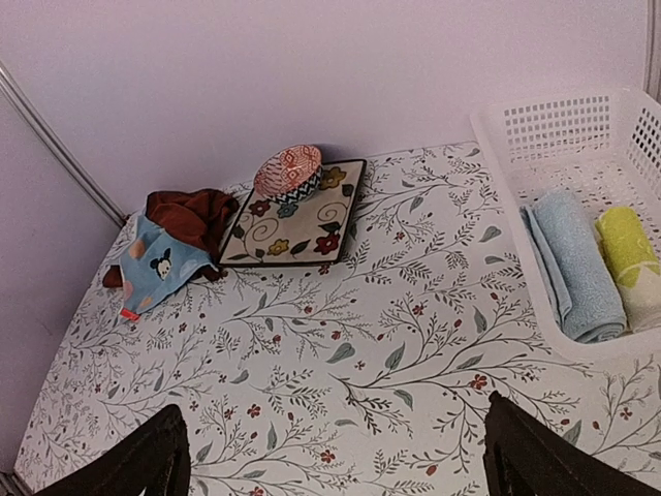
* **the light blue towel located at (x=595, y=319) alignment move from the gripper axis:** Right: 21.0 cm / down: 6.2 cm
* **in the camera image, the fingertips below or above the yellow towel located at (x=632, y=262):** Below
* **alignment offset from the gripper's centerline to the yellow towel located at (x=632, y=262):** Right: 28.0 cm / down: 3.2 cm
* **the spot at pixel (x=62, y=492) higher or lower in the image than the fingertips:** Lower
